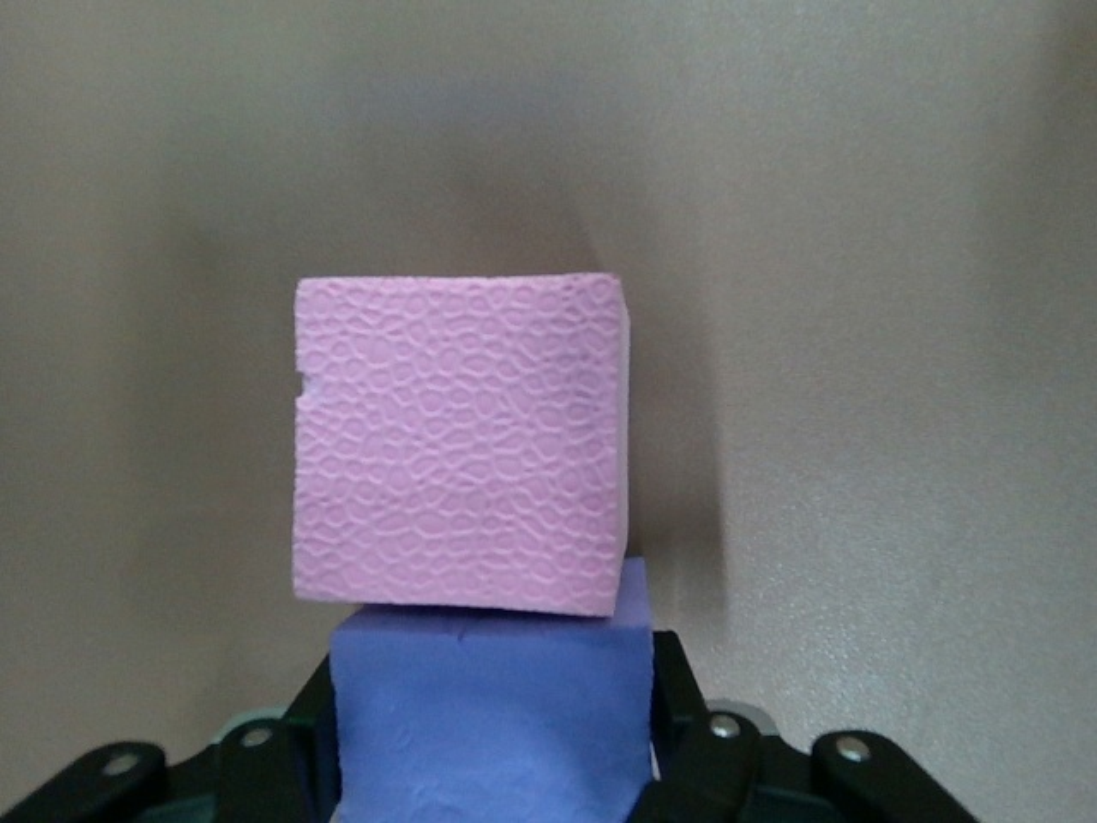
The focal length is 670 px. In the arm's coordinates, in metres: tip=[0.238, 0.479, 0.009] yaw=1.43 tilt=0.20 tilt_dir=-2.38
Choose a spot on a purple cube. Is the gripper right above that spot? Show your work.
Purple cube: pixel (492, 712)
Going straight down, the gripper lands at: (508, 655)
Gap right in the image ≈ 0.007 m (measured parallel to the ground, though from here the point appears left of the landing spot)
Gap up in the image ≈ 0.006 m (measured parallel to the ground, though from here the point appears below the landing spot)
Image right, in the arm's axes = (cos(yaw), sin(yaw)) = (cos(1.43), sin(1.43)) = (0.140, 0.990)
Image up, in the arm's axes = (-sin(yaw), cos(yaw)) = (-0.990, 0.140)
Move = gap right × image right + gap up × image up = 0.007 × (0.140, 0.990) + 0.006 × (-0.990, 0.140) = (-0.005, 0.008) m
Goal = tip + move = (0.238, 0.479) + (-0.005, 0.008) = (0.233, 0.487) m
Distance to move = √((-0.005)² + 0.008²) = 0.009 m
Lined up (within 0.02 m)? 0.009 < 0.02, so yes
